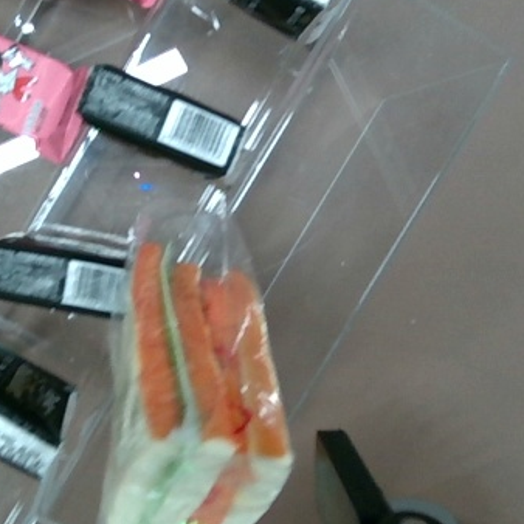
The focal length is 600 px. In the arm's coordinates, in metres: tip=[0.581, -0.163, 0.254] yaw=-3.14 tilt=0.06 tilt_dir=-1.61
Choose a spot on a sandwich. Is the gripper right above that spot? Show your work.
Sandwich: pixel (199, 408)
Going straight down, the gripper lands at: (149, 419)
Error right in the picture ≈ 0.015 m
Error up in the picture ≈ 0.002 m
Picture right, in the arm's axes = (cos(yaw), sin(yaw)) = (cos(-3.14), sin(-3.14)) = (-1.000, -0.002)
Picture up, in the arm's axes = (-sin(yaw), cos(yaw)) = (0.002, -1.000)
Move = error right * picture right + error up * picture up = 0.015 * (-1.000, -0.002) + 0.002 * (0.002, -1.000) = (-0.015, -0.002) m
Target = tip + move = (0.581, -0.163) + (-0.015, -0.002) = (0.566, -0.165) m
Length of the move = sqrt((-0.015)^2 + (-0.002)^2) = 0.015 m
Lined up (within 0.02 m)? 0.015 < 0.02, so yes
